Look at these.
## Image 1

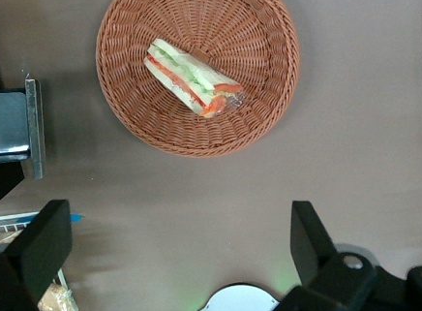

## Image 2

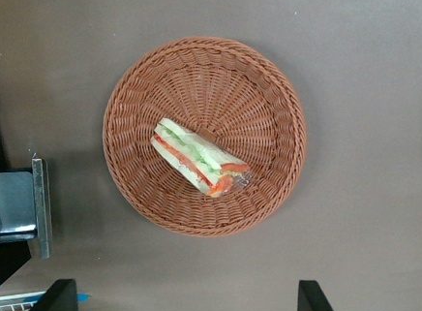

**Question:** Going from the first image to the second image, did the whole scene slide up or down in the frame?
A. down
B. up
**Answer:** A

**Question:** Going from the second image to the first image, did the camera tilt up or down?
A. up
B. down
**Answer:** B

